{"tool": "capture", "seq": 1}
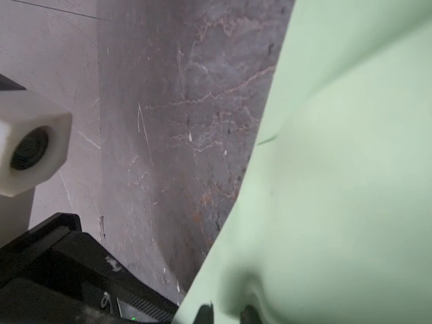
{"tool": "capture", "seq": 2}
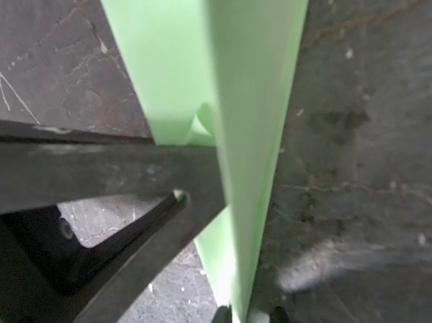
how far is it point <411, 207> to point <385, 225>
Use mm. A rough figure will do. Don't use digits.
Eight millimetres.

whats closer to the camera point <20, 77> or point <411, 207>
Point <411, 207>.

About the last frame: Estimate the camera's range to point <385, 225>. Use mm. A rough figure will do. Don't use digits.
Sixty-two millimetres.

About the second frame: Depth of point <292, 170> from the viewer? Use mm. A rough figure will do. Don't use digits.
Seventy-four millimetres.

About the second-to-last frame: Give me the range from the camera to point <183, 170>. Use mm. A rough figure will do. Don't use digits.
One hundred forty-seven millimetres.

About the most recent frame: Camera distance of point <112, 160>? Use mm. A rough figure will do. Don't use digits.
Sixty-seven millimetres.

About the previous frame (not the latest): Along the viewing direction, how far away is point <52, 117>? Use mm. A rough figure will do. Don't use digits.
One hundred three millimetres.

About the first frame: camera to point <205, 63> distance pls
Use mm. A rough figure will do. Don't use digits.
One hundred seventeen millimetres.

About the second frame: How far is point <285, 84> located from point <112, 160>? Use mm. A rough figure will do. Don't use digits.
Forty-five millimetres.

